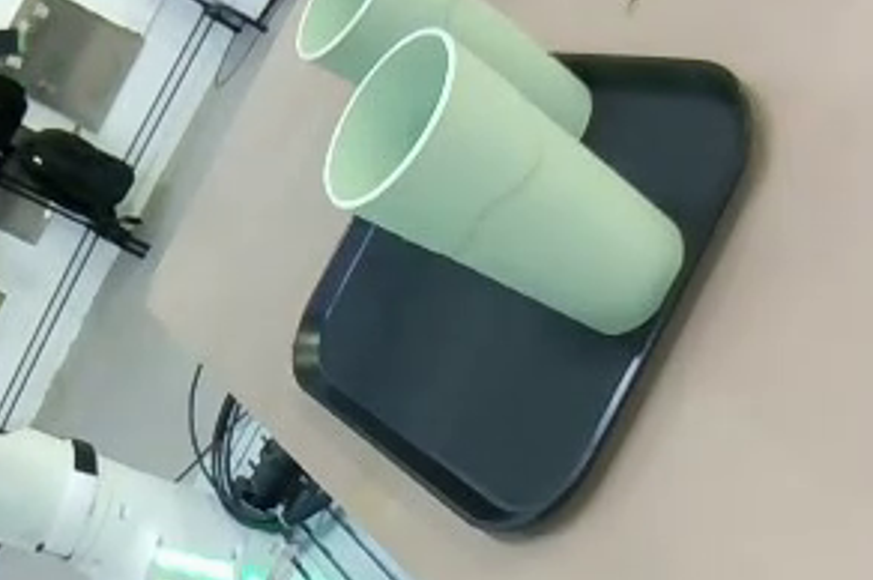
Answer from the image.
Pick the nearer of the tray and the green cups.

green cups

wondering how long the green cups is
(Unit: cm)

17.3

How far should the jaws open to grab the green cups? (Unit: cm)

7.2

